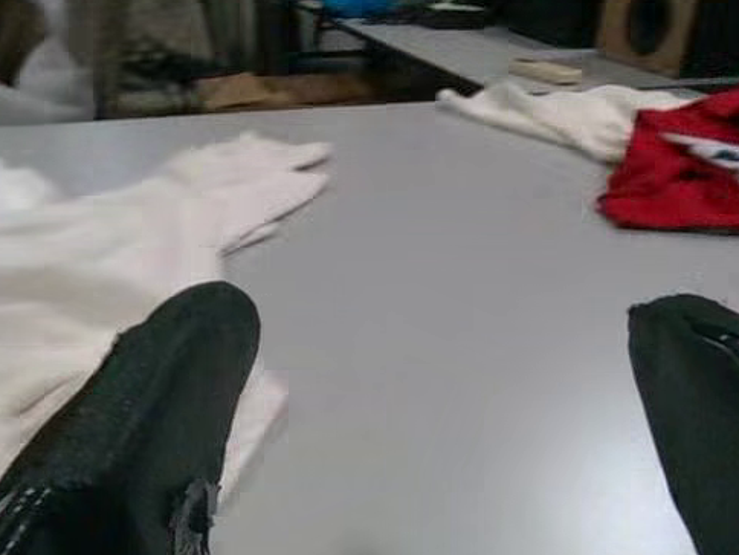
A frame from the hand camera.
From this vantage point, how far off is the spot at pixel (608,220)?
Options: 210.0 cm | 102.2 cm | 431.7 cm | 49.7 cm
49.7 cm
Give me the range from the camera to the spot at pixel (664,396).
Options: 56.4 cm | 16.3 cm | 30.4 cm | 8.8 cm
8.8 cm
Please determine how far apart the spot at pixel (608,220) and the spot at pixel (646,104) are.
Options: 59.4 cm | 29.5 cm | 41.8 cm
29.5 cm
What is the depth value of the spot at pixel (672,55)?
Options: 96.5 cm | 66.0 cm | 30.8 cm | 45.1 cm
96.5 cm
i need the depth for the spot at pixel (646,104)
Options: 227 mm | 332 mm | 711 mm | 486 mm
711 mm
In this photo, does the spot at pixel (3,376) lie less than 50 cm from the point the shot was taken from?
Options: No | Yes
Yes
